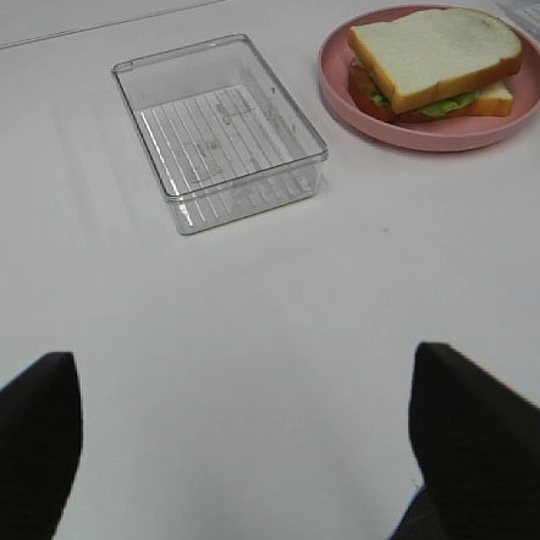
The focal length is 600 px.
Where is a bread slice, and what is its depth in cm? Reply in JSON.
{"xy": [426, 56], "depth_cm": 53.0}
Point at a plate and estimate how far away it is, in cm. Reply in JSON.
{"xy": [453, 135], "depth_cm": 50.3}
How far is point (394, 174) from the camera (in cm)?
51.2
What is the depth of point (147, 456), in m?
0.36
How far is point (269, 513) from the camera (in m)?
0.34
